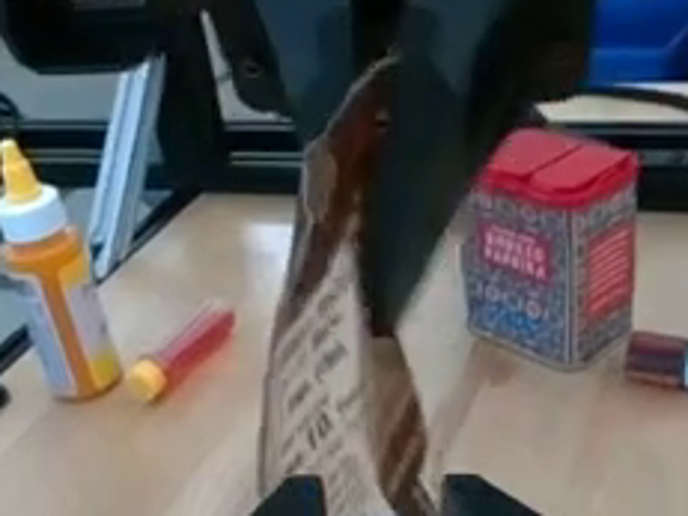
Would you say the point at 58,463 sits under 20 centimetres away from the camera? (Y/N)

N.

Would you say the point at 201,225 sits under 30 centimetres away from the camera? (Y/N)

N.

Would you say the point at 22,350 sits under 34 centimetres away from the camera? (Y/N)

N.

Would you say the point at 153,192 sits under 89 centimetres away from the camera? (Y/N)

Y.

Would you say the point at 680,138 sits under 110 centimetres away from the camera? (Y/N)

Y.

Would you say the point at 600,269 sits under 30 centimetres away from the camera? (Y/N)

N.

